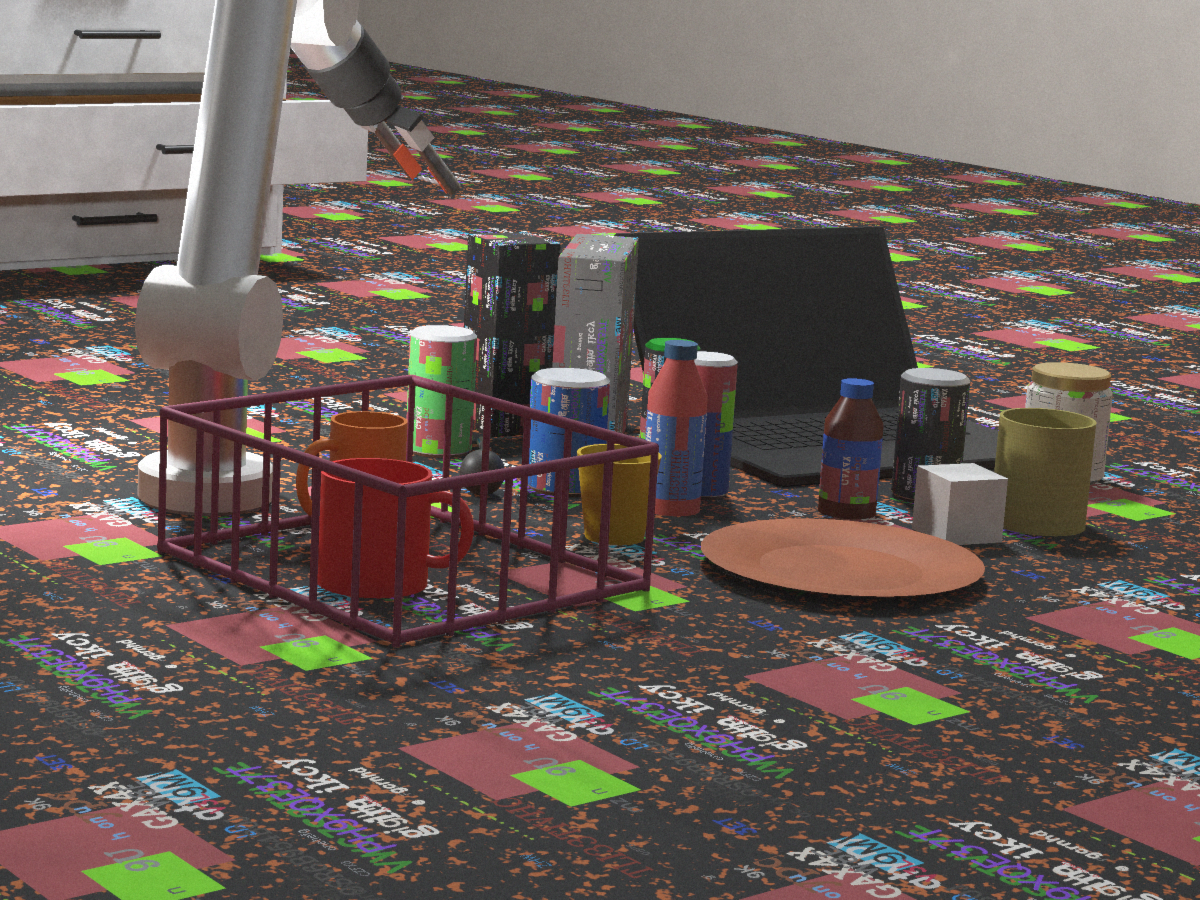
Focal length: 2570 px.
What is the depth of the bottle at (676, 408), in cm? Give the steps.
True size ≈ 16.2 cm
Edges: (670, 515), (681, 340)
Size in pixels = sqrt((681 - 670)^2 + (515 - 340)^2) = 175 px
Distance = focal length * true size / size in pixels = 2570 * 16.2 / 175 = 237.9 cm
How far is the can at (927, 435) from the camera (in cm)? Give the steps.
True size ≈ 6.5 cm
Edges: (896, 433), (964, 439)
Size in pixels = sqrt((964 - 896)^2 + (439 - 433)^2) = 68 px
Distance = focal length * true size / size in pixels = 2570 * 6.5 / 68 = 245.7 cm
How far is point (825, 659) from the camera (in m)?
1.963
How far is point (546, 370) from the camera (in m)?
2.427
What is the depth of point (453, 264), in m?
3.685
